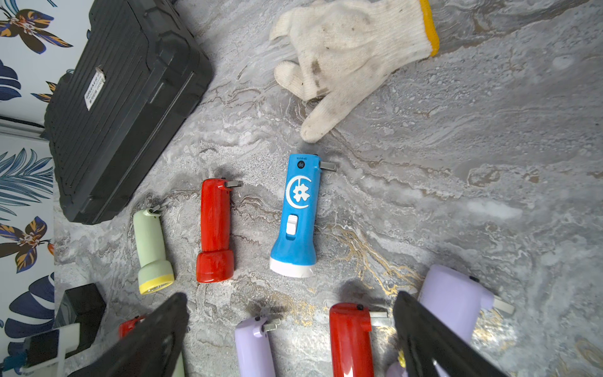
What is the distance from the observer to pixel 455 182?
0.189 m

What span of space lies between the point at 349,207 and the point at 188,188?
261mm

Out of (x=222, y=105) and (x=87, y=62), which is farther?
(x=87, y=62)

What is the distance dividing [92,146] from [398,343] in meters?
0.495

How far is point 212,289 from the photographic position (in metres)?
0.306

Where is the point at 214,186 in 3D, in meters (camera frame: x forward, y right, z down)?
(0.282, -0.103, 0.002)

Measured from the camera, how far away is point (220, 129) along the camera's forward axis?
326 mm

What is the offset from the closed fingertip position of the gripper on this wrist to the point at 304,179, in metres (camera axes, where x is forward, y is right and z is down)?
(0.126, 0.012, -0.056)

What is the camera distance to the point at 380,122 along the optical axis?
22.2 cm

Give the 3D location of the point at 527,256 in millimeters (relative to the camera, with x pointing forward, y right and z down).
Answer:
(164, 184, 52)

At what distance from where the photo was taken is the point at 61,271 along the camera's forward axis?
1.788ft

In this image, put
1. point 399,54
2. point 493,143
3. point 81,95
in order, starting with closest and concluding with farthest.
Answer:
point 493,143 < point 399,54 < point 81,95

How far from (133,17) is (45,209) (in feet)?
2.203

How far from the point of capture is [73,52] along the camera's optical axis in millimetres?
510

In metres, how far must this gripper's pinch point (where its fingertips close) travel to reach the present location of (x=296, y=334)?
0.185

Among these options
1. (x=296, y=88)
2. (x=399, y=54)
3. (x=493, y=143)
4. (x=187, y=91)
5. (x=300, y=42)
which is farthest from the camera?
(x=187, y=91)

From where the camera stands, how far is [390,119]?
8.58 inches

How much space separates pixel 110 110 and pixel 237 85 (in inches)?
8.03

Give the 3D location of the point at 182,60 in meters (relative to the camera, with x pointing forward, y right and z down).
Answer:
(0.286, -0.148, -0.157)

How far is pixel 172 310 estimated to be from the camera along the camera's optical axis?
84mm

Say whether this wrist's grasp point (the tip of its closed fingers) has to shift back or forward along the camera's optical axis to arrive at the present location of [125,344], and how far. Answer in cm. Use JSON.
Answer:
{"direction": "back", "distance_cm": 3.0}

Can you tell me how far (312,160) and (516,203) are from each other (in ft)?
0.568

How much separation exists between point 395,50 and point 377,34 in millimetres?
26

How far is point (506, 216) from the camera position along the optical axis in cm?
17.2

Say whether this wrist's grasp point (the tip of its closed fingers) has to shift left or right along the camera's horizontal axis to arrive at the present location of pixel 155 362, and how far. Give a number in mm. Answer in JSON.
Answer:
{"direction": "left", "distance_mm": 51}

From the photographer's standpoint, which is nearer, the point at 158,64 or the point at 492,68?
the point at 492,68
